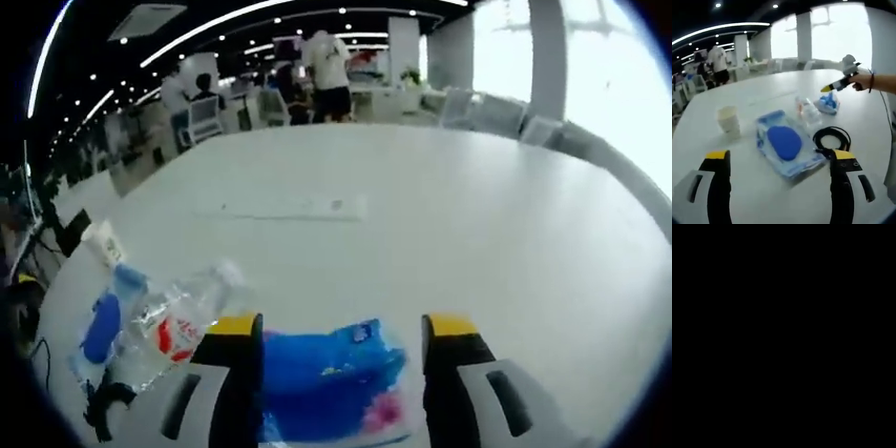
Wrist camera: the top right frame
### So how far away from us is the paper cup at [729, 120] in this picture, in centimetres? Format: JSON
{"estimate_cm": 22.3}

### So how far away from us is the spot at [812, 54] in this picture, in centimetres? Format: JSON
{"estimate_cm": 245.5}

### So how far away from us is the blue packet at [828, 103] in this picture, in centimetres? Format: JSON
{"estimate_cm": 36.4}

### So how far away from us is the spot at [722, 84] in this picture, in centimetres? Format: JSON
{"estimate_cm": 212.1}

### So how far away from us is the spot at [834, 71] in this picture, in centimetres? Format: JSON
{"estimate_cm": 144.3}

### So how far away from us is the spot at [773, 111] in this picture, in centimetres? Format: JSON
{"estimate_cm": 39.2}

